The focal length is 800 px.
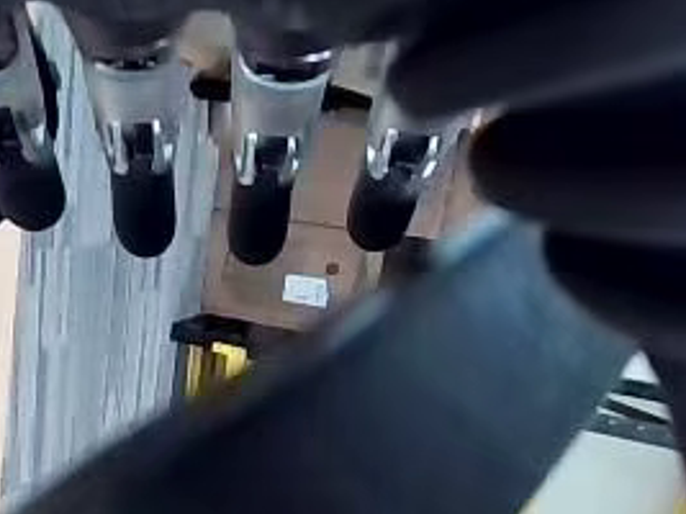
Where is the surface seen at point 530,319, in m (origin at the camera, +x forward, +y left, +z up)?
(0.094, -0.020, -0.007)

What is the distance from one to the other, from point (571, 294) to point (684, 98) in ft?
0.06

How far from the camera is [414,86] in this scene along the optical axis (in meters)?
0.07

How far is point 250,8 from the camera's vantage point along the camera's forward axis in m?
0.07

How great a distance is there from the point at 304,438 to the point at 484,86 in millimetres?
35

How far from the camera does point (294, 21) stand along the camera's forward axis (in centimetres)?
6.9

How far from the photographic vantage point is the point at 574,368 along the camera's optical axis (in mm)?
93

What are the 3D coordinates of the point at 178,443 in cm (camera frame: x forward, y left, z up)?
(7.4, 1.6, -1.7)

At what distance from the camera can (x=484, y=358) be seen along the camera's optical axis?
9.0cm

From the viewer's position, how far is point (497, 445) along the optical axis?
0.09m

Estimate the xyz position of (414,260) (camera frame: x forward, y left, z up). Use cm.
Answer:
(10.3, -0.8, -0.1)

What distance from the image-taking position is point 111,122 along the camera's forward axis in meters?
0.15

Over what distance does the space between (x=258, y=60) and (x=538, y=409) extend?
7.4 centimetres

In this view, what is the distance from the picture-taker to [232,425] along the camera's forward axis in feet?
0.25

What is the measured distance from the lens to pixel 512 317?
93 mm
